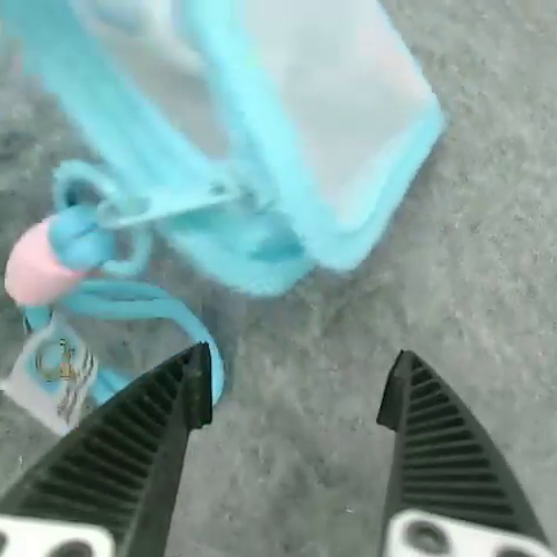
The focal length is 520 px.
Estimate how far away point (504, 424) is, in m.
0.223
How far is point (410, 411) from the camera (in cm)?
10.8
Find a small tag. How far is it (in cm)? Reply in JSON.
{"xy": [51, 377], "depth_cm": 18.4}
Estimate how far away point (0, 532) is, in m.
0.072
